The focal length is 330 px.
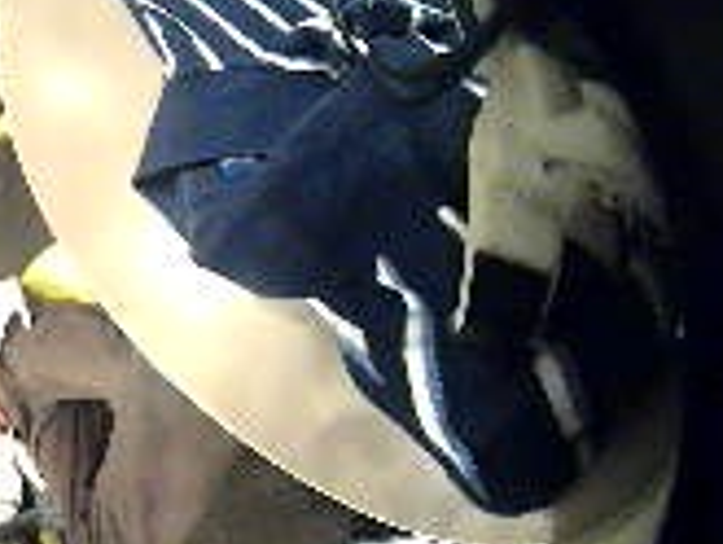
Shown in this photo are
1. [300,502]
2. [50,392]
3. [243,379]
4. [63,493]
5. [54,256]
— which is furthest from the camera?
[300,502]

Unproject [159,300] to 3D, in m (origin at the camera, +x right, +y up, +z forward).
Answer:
(-0.140, -0.017, 0.215)

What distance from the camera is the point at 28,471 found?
327mm

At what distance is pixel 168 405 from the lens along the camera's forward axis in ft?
1.086

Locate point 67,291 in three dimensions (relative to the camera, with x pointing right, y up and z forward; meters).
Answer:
(-0.557, -0.011, 0.486)

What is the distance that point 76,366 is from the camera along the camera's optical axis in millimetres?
356

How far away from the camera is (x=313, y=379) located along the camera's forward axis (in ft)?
0.745

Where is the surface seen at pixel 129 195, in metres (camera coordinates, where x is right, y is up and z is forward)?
(-0.158, 0.067, 0.210)

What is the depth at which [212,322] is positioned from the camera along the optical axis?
0.220 meters

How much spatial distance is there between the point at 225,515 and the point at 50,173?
1330 millimetres

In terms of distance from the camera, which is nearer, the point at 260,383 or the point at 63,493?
the point at 260,383

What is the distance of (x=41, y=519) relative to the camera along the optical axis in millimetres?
555

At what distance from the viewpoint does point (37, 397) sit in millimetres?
358

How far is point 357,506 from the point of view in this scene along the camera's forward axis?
0.772ft

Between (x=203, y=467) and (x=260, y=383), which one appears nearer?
(x=260, y=383)

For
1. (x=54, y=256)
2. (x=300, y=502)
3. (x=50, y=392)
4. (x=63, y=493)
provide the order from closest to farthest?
(x=63, y=493), (x=50, y=392), (x=54, y=256), (x=300, y=502)

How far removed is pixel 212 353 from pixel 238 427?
62 millimetres

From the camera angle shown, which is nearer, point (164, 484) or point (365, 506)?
point (365, 506)

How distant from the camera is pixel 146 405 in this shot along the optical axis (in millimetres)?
318

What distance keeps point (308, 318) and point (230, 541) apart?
134.8 centimetres

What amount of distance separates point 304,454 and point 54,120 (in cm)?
34.7

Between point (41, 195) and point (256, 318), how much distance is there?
0.735 feet
